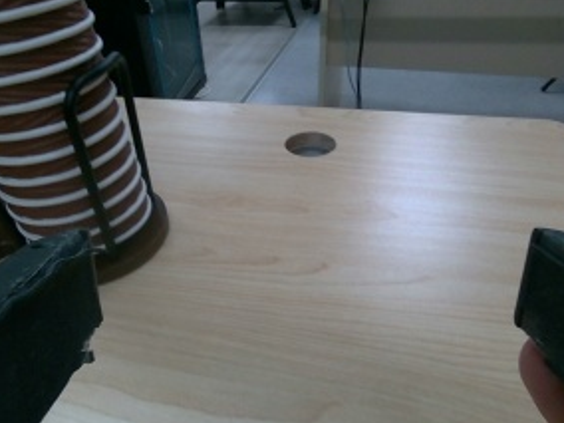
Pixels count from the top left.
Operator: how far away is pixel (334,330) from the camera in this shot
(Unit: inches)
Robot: 10 inches.
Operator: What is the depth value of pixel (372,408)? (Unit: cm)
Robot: 21 centimetres.
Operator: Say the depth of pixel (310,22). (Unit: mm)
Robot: 3134 millimetres.
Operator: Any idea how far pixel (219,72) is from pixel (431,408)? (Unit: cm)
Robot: 239 centimetres.
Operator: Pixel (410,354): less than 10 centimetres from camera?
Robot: No.
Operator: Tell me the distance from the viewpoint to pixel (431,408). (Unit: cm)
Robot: 21 centimetres.
